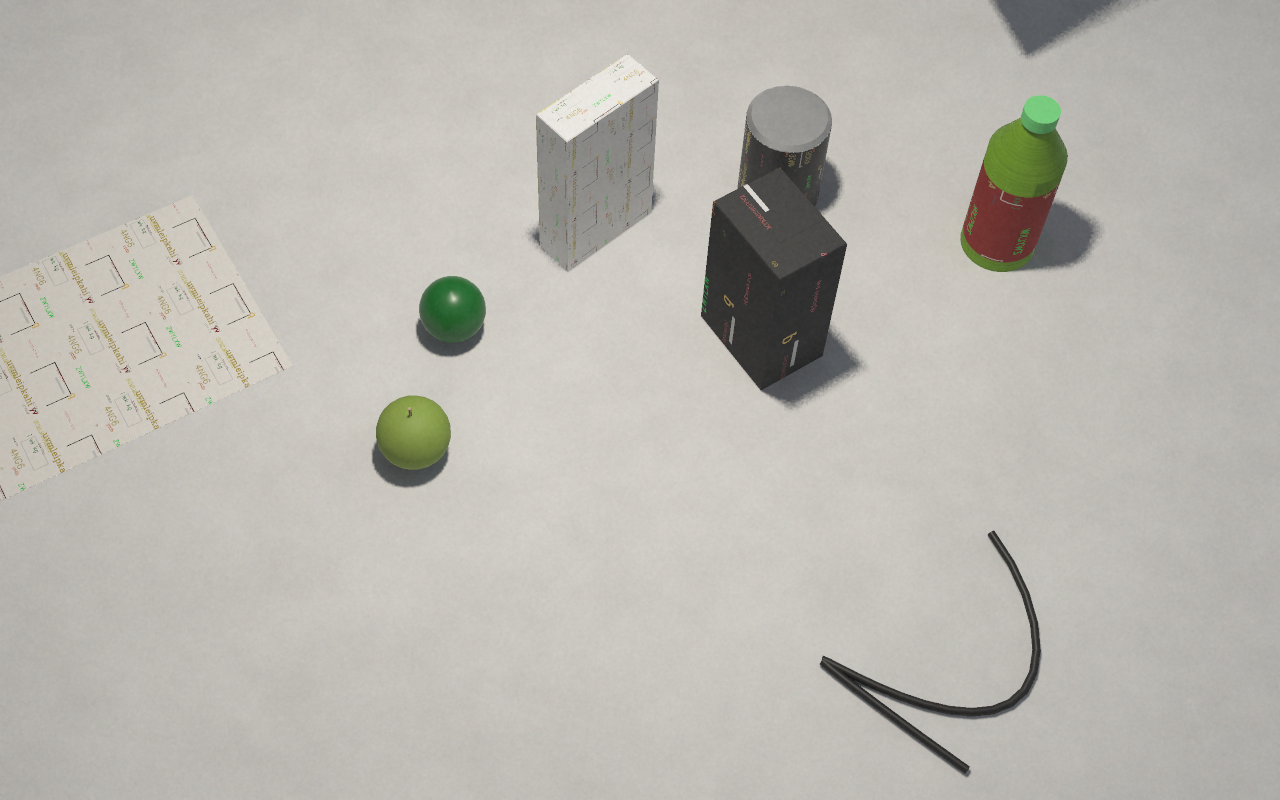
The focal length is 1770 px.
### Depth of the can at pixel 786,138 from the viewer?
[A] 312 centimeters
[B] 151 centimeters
[B]

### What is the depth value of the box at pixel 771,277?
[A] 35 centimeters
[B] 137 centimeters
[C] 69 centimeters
[B]

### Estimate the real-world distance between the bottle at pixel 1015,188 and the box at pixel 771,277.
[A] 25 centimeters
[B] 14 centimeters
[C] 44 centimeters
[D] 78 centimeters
[A]

